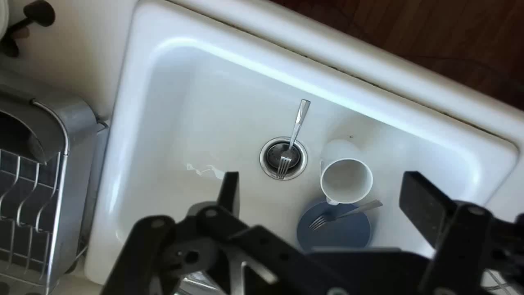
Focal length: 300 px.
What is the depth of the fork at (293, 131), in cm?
72.5
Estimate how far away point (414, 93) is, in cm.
46.5
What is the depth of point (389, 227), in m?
0.668
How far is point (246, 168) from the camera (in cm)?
71.9
